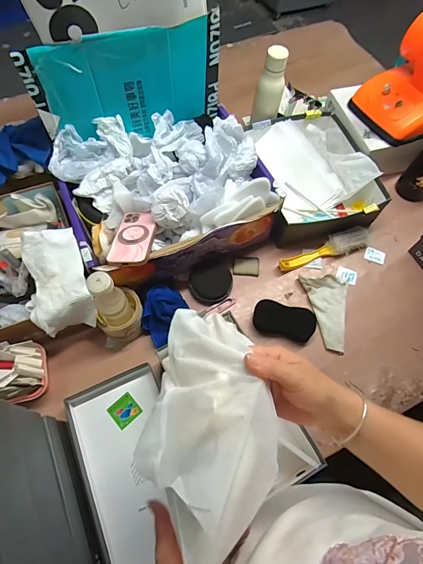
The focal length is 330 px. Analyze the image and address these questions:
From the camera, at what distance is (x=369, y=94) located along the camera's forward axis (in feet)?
2.577

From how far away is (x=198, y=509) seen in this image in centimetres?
28.7

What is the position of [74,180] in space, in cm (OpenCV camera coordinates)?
(-27.3, -20.4, 66.5)

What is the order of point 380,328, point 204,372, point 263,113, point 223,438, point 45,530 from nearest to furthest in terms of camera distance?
1. point 223,438
2. point 204,372
3. point 45,530
4. point 380,328
5. point 263,113

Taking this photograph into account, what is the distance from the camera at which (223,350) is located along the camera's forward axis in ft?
1.153

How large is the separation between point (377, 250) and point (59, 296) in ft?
2.282

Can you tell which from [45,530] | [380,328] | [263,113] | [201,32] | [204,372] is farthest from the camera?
[263,113]

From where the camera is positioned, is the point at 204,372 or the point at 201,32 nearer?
the point at 204,372

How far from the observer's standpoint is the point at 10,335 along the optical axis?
23.82 inches

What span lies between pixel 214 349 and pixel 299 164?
627 mm

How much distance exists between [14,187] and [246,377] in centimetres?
67.5

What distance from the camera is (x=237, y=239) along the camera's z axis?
72.0 centimetres

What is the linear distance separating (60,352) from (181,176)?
425 mm

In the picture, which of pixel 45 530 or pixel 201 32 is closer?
pixel 45 530

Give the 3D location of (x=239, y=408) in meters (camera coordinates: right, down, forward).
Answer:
(0.026, 0.120, 0.317)

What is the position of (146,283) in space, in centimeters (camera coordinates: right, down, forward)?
(-13.6, 0.4, 69.9)

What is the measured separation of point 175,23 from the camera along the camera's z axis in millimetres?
563

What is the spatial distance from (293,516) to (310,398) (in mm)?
158

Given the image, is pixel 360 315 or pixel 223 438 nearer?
pixel 223 438

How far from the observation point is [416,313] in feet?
2.357

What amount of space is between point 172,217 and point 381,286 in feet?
1.602

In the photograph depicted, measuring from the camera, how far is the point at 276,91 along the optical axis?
2.562ft

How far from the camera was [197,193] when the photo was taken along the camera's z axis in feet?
2.176
